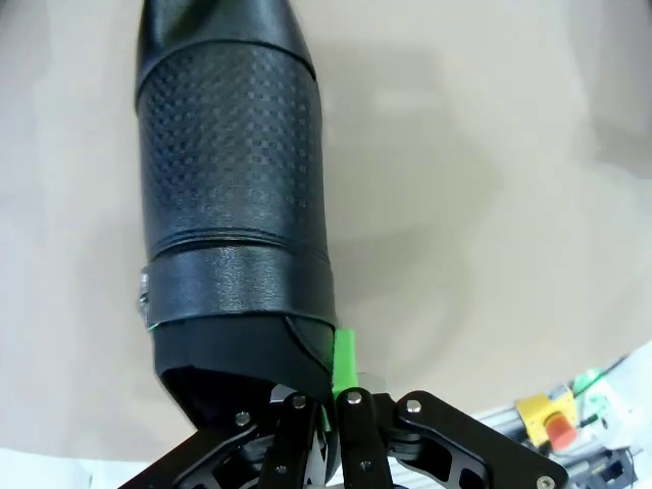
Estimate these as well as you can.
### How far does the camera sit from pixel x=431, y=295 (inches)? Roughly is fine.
9 inches.

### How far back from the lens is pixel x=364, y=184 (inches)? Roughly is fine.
8 inches.

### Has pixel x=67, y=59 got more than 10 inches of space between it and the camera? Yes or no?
No.

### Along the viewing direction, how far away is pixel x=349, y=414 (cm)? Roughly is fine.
10 centimetres.

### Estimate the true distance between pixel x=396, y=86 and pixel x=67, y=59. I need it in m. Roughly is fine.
0.18 metres.

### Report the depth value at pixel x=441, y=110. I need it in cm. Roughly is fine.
18 centimetres.

